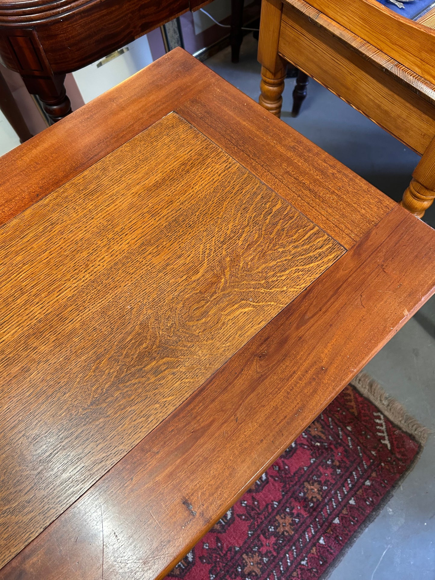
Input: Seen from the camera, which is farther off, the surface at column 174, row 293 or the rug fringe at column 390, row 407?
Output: The rug fringe at column 390, row 407
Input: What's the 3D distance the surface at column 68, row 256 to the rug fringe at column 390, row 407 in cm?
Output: ~87.9 cm
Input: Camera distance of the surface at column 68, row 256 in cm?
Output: ~100.4 cm
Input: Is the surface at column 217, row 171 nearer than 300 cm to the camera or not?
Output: Yes
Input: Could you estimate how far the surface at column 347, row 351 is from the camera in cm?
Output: ~93.9 cm
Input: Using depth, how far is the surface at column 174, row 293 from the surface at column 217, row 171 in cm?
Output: ~23.5 cm
